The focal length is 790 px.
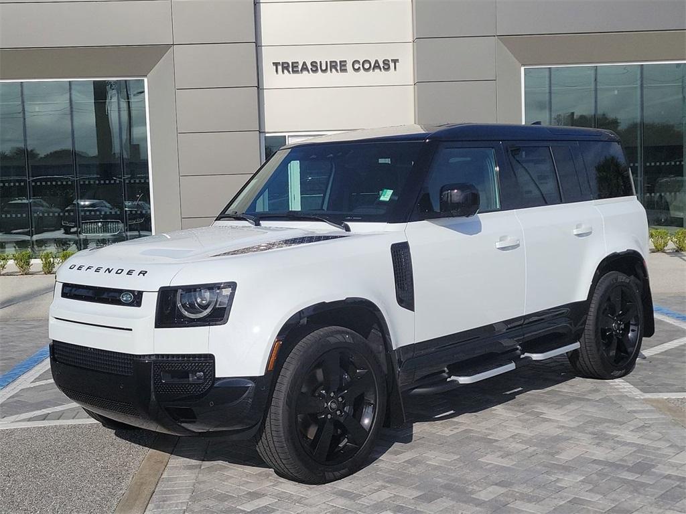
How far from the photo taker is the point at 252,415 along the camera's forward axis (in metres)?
4.02

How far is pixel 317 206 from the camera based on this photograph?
5.34 metres

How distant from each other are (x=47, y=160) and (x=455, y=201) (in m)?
14.2

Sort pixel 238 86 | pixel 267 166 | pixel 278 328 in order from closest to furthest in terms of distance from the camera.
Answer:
pixel 278 328
pixel 267 166
pixel 238 86

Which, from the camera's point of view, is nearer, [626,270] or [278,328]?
[278,328]

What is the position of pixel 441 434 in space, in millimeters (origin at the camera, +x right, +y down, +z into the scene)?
(655, 1174, 5223)

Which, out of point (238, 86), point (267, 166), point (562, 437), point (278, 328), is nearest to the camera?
point (278, 328)

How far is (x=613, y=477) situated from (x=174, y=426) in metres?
2.40

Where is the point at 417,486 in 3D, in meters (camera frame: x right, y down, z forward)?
(0.41, 1.25, 4.28)

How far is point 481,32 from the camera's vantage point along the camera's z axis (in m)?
16.7

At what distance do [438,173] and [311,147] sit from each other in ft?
3.48

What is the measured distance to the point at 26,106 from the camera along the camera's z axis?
1688cm

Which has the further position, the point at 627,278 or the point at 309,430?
the point at 627,278

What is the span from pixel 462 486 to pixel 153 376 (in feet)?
5.75

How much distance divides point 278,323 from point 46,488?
172cm

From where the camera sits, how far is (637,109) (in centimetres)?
1739

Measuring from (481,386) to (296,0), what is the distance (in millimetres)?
12499

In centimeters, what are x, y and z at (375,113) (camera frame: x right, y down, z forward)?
(71, -313, 1716)

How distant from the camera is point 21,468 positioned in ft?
16.0

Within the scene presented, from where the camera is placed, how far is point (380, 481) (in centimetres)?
438

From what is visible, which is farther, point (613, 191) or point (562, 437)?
point (613, 191)

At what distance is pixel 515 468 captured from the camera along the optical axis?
4.51 m

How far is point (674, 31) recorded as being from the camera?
16844 millimetres
